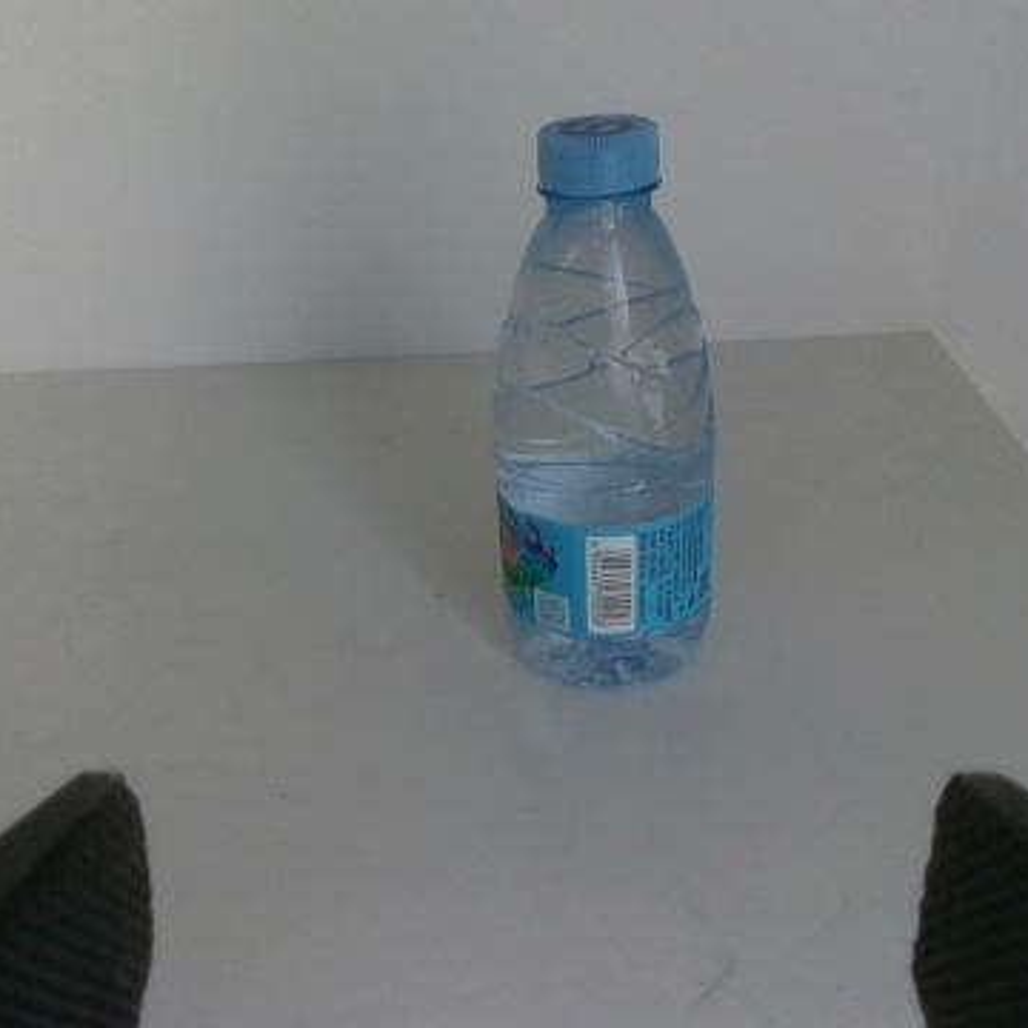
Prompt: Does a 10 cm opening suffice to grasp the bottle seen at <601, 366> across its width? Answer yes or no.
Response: yes

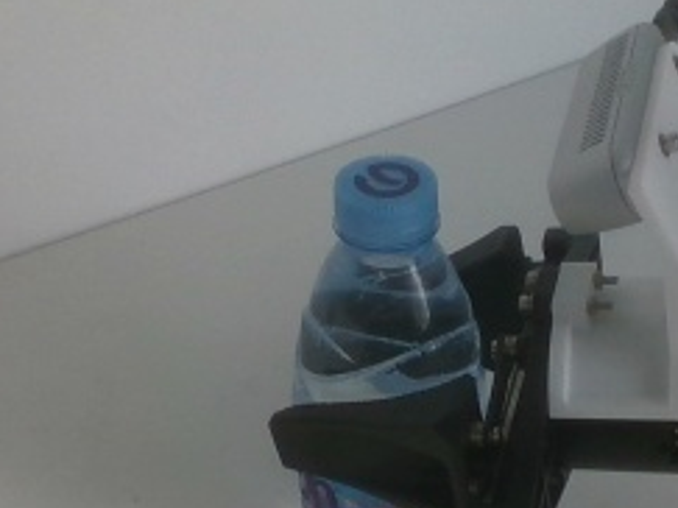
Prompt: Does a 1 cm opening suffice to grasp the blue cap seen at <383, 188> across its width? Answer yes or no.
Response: no

